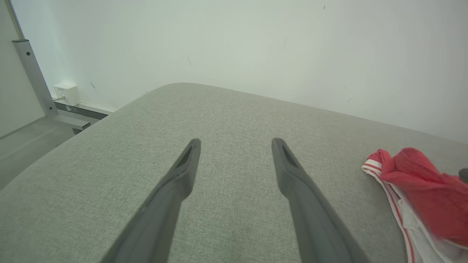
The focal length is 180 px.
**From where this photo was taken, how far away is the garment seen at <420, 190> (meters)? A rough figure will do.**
0.20 meters.

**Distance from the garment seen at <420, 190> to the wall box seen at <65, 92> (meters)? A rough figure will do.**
1.17 meters.

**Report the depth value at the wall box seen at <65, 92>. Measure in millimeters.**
782 millimeters.

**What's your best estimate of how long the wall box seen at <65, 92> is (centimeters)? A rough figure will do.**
11 centimeters.

